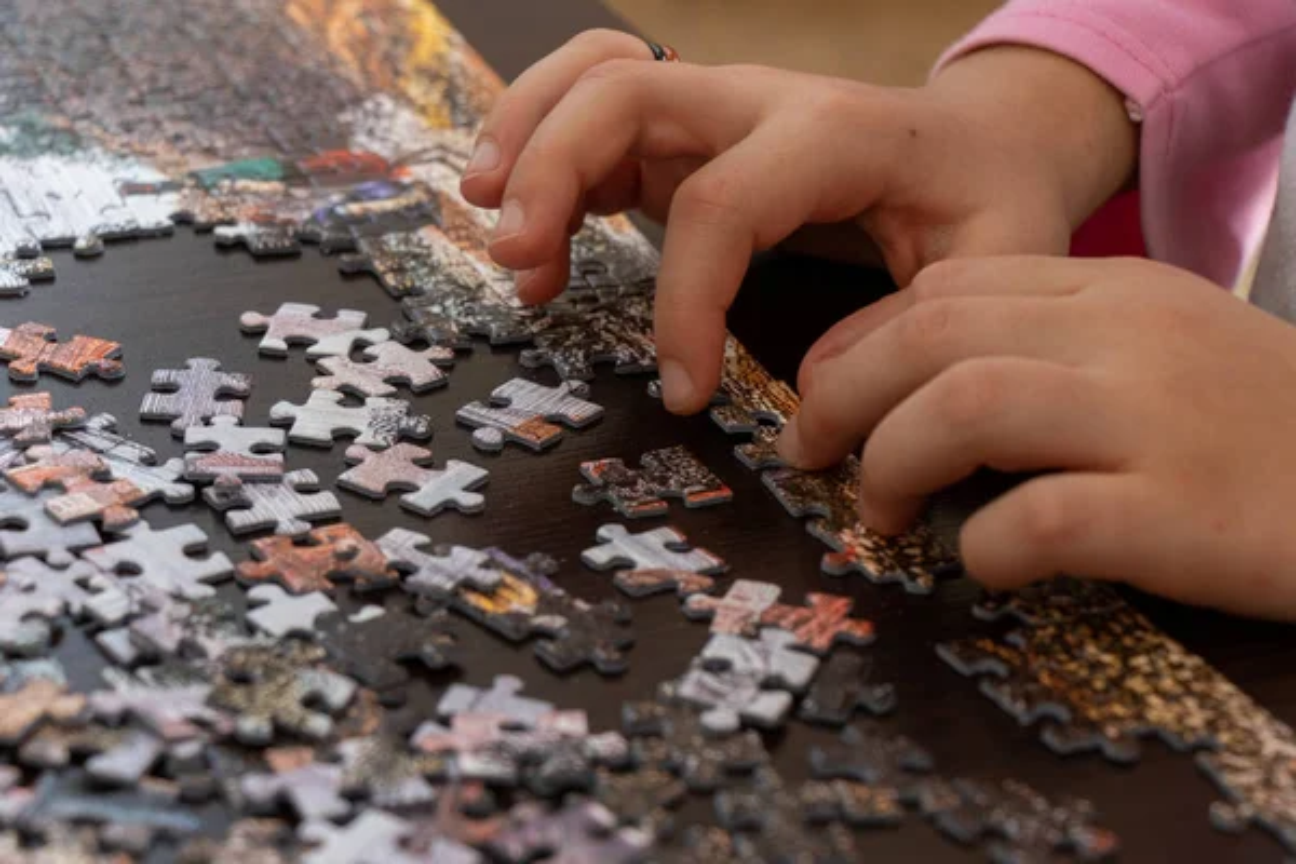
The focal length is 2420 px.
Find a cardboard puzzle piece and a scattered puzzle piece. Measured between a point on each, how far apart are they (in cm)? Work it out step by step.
Cardboard puzzle piece: pixel (549, 616), depth ≈ 35.2 cm
Scattered puzzle piece: pixel (351, 420), depth ≈ 39.6 cm
Difference across the image ≈ 4.5 cm
Depth difference = 39.6 - 35.2 = 4.4 cm
Straight-line distance = √(difference across the image² + depth difference²) = √(4.5² + 4.4²) = 6.3 cm
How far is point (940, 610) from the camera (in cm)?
36.1
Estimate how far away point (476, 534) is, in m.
0.37
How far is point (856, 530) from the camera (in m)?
0.38
